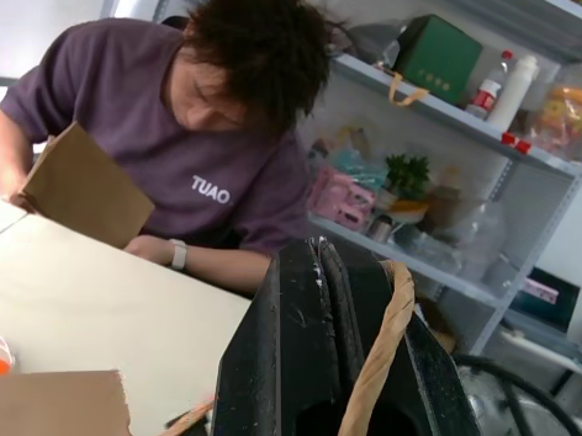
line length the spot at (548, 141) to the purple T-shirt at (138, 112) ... 125.9 centimetres
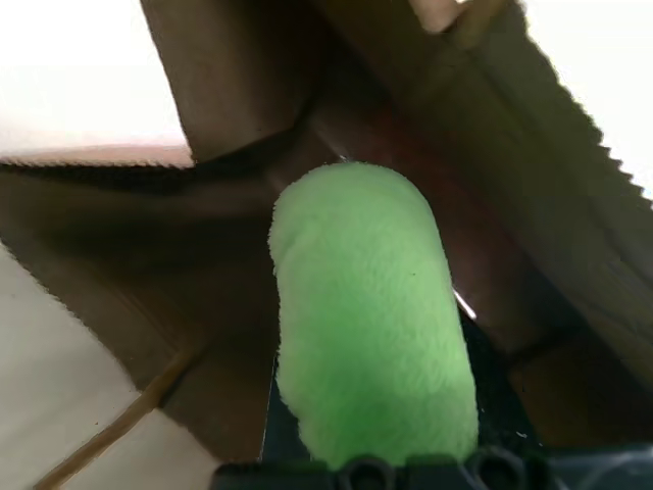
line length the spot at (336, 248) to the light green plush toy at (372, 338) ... 1.3 centimetres
